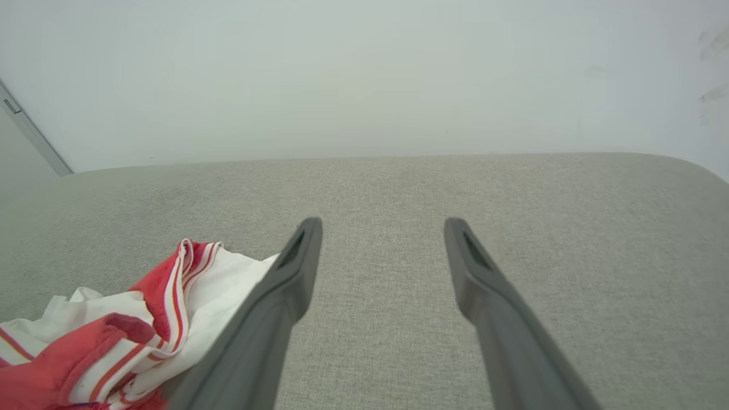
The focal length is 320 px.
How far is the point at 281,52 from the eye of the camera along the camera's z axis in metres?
0.54

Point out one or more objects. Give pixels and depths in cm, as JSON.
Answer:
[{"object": "garment", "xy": [99, 341], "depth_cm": 18.2}]

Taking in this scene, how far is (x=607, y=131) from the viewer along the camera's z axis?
527 mm

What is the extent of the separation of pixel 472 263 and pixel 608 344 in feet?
0.66

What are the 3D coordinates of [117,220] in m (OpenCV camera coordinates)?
(-0.314, 0.019, 0.402)

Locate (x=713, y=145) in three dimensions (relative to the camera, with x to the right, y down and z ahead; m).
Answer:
(0.632, -0.108, 0.510)

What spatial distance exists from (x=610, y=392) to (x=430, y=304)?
0.13 m

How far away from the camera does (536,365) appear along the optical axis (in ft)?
0.20

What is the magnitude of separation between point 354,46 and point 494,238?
39.7 cm

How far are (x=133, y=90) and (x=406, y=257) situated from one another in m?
0.68

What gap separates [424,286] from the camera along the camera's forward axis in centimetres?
25.7

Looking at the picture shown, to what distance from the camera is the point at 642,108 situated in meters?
0.50

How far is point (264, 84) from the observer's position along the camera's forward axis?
23.02 inches

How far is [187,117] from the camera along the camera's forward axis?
0.66 metres

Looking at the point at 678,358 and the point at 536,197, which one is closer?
the point at 678,358

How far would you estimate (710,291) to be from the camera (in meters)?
0.22

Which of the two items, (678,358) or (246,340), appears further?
(678,358)

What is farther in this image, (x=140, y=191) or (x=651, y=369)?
(x=140, y=191)
